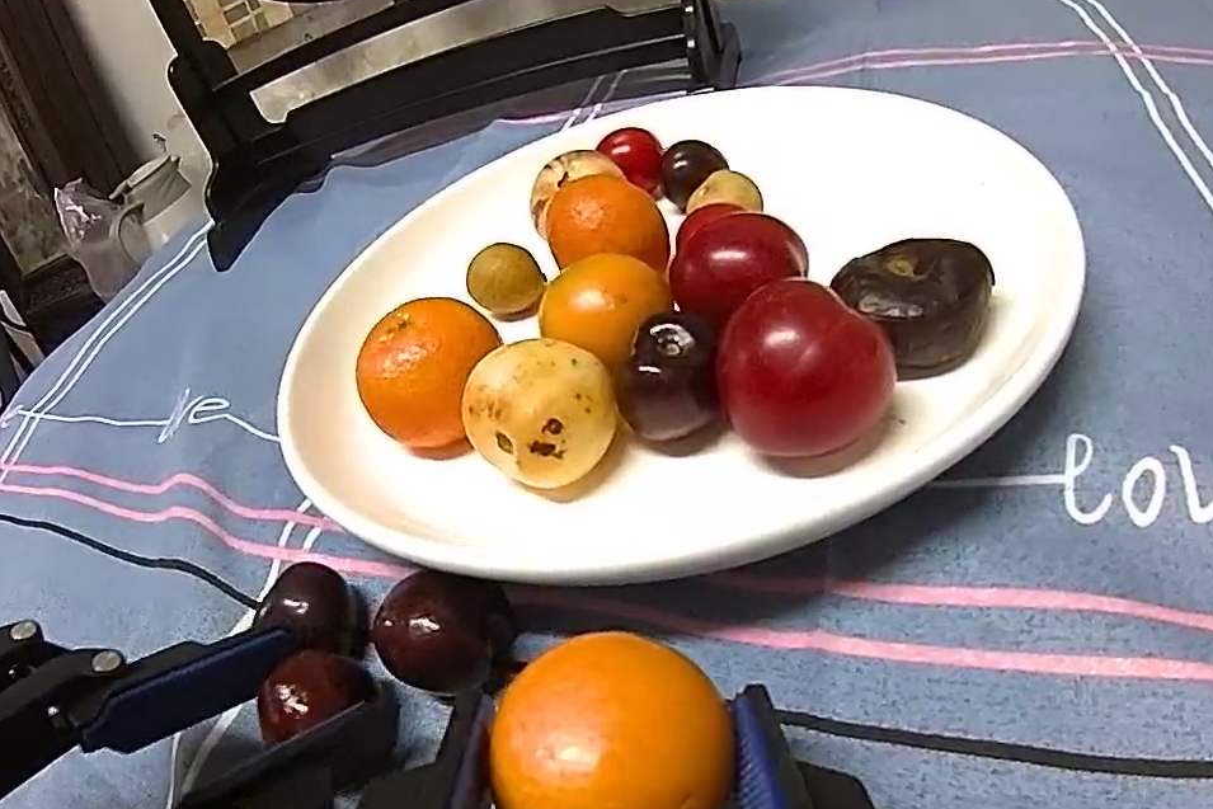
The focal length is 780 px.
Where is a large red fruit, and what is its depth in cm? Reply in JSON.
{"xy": [808, 372], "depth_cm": 16.4}
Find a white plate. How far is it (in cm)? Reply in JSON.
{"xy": [857, 167], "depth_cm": 26.3}
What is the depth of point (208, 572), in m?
0.234
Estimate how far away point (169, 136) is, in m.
1.294
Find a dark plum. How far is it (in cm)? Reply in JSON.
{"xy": [441, 631], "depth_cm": 16.9}
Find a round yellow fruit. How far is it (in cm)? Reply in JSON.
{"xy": [540, 401], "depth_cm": 18.4}
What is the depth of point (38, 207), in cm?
122.5
